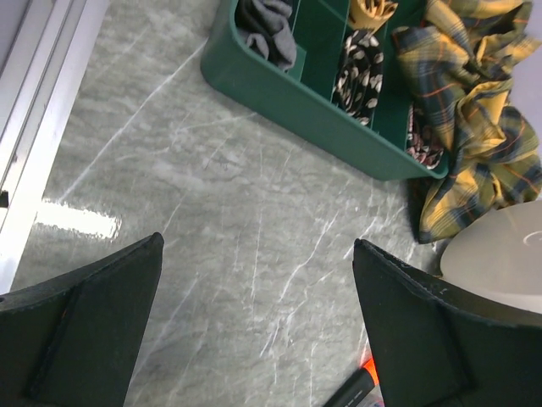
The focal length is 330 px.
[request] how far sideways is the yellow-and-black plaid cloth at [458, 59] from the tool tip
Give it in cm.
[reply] 21.2 centimetres to the right to line up with the yellow-and-black plaid cloth at [458, 59].
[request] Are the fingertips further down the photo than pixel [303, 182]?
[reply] Yes.
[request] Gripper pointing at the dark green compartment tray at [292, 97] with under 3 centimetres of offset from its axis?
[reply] no
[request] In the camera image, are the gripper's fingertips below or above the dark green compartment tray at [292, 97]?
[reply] The gripper's fingertips appear below the dark green compartment tray at [292, 97] in the camera image.
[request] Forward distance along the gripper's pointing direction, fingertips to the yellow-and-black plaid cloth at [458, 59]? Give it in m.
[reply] Approximately 0.278 metres.
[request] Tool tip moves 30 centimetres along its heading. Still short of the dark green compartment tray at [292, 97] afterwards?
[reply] no
